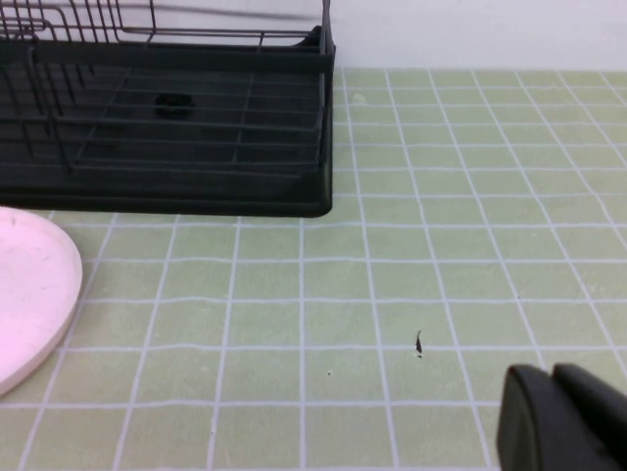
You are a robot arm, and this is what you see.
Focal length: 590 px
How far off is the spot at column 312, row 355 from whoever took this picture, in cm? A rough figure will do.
roughly 37 centimeters
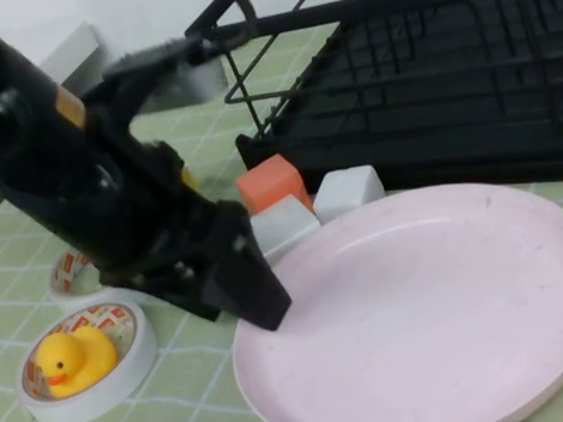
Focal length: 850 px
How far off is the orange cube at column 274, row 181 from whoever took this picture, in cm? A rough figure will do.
roughly 54 centimeters
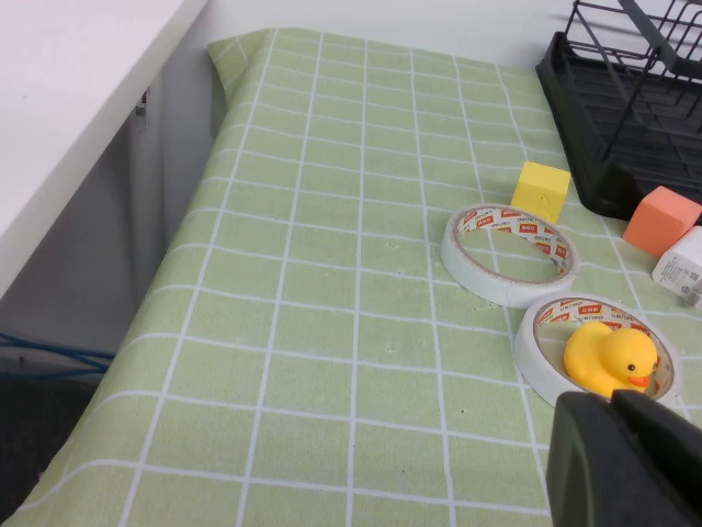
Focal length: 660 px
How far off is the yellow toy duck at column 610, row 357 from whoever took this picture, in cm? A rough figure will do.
roughly 36 centimeters
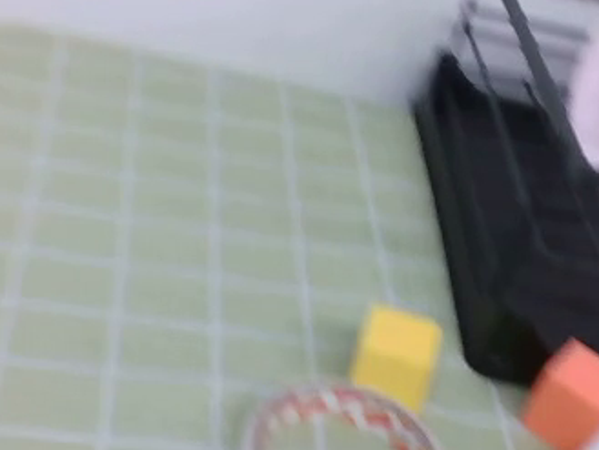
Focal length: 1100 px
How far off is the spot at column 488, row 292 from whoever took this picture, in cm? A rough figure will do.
roughly 57 centimeters
